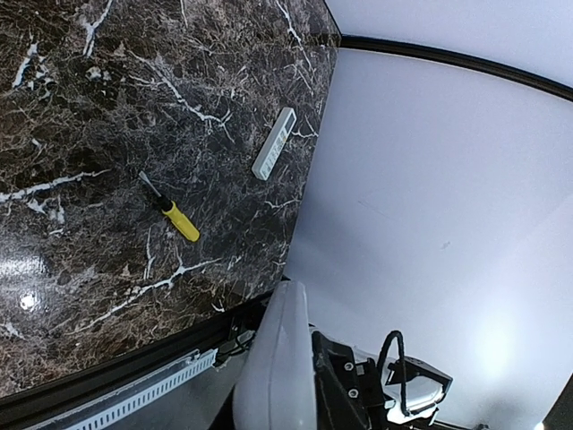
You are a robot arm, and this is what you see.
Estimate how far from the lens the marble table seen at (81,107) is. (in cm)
About 22.7 centimetres.

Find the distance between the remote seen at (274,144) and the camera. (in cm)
Approximately 53.6 centimetres.

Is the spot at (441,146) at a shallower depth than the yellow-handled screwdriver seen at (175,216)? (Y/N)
N

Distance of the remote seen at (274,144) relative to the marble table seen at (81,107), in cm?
Straight line: 35.4 centimetres.

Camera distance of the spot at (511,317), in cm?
Close to 61.9 centimetres.

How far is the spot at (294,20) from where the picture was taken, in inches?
The depth is 19.7 inches.

